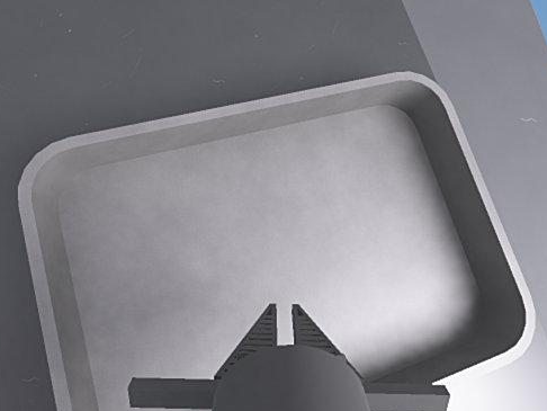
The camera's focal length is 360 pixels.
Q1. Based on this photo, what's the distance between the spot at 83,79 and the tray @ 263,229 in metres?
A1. About 0.172 m.

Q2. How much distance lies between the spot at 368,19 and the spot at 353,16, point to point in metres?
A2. approx 0.014 m

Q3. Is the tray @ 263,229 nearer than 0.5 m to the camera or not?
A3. yes

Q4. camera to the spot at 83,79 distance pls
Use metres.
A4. 0.263 m, roughly.

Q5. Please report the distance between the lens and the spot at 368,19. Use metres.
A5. Around 0.318 m.

